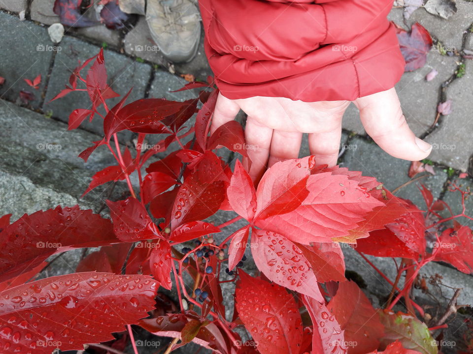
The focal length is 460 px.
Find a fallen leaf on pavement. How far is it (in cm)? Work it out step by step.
Position in the image: (414, 46)
Edges: (414, 23), (414, 70)
Apparent size = 70 - 23 = 47 px
Physical size ≈ 6.4 cm
Depth = focal length × physical size / apparent size = 460 × 6.4 / 47 = 62.6 cm
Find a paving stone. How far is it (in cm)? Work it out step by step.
Position in the image: (80, 100)
Edges: (48, 87), (150, 73)
Apparent size = √((150 - 48)² + (87 - 73)²) = 103 px
Physical size ≈ 15.3 cm
Depth = focal length × physical size / apparent size = 460 × 15.3 / 103 = 68.3 cm
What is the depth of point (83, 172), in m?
0.53
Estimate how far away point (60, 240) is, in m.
0.37
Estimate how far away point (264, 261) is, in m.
0.34
